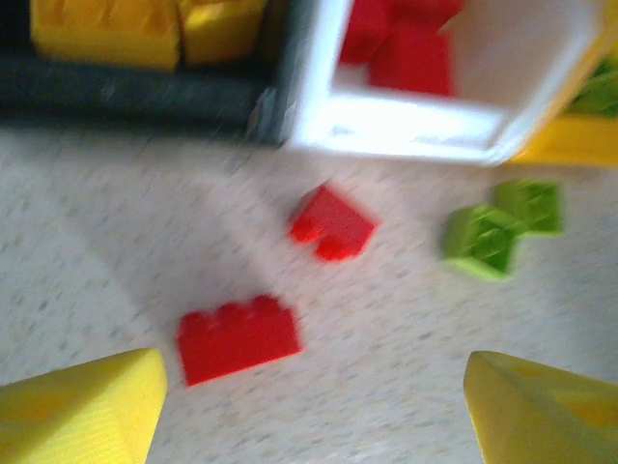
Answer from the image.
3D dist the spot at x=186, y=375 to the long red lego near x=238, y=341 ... 2.2 centimetres
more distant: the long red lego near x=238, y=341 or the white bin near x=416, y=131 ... The white bin
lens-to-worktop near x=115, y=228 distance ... 16.5 centimetres
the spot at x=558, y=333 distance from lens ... 23.7 centimetres
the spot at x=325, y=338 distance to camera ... 19.0 centimetres
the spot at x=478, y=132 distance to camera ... 18.3 centimetres
